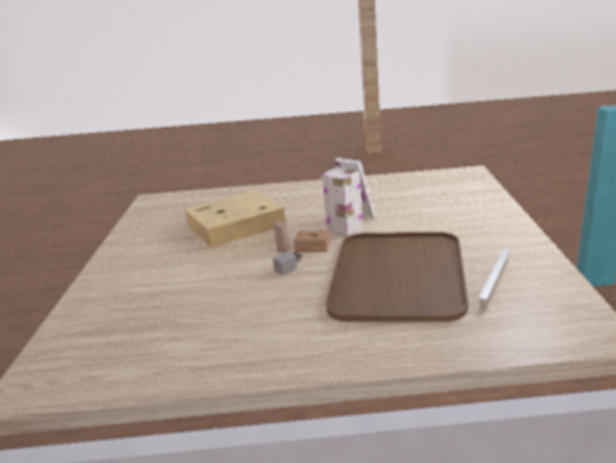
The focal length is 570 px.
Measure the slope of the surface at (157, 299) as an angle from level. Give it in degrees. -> 0°
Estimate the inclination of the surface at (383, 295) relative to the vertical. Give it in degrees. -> 90°
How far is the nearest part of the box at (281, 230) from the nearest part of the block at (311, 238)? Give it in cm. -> 1.3 centimetres
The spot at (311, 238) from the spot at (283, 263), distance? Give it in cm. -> 11.3 centimetres
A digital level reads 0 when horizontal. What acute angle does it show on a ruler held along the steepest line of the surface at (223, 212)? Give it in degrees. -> 0°
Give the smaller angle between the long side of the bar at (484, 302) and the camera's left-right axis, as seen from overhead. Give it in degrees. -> 61°
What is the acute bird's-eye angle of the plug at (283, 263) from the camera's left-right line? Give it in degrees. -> 40°
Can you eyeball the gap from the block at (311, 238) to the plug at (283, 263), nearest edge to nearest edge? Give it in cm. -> 4.1 centimetres
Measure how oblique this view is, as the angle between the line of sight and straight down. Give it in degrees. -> 66°
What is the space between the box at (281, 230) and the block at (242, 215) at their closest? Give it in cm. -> 9.5 centimetres
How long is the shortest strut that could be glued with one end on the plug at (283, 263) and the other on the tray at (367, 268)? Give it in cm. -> 6.3 centimetres
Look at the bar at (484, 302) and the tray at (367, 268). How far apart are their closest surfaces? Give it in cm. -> 1.6 centimetres
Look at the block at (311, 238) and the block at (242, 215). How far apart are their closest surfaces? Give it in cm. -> 9.4 centimetres
